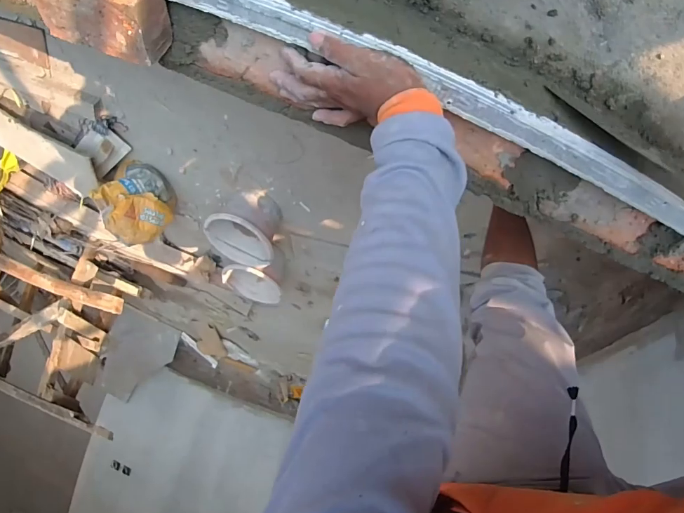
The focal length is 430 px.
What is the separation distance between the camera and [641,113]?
1.323 ft

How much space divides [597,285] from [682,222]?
0.92m

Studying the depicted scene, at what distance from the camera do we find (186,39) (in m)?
0.42

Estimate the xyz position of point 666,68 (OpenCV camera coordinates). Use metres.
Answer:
(0.357, -0.204, 0.344)

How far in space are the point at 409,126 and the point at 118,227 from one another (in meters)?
1.21

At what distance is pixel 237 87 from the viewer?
46.3cm

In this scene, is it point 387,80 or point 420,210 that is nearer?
point 420,210

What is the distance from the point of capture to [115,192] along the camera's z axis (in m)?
1.24

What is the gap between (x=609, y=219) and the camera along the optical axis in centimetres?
46.6

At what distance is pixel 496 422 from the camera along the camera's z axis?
1.702ft

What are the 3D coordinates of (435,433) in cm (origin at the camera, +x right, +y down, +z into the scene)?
(5.2, 10.8, 24.1)

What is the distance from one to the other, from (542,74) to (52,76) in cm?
150.3

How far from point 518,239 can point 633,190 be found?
41.5cm

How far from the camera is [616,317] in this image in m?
1.09

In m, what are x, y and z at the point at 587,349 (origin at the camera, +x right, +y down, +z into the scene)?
(0.732, 0.306, 1.143)

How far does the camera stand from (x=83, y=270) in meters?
1.81

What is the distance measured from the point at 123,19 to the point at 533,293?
68.7cm

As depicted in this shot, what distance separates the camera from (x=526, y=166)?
44.2 cm

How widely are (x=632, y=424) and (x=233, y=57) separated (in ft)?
3.73
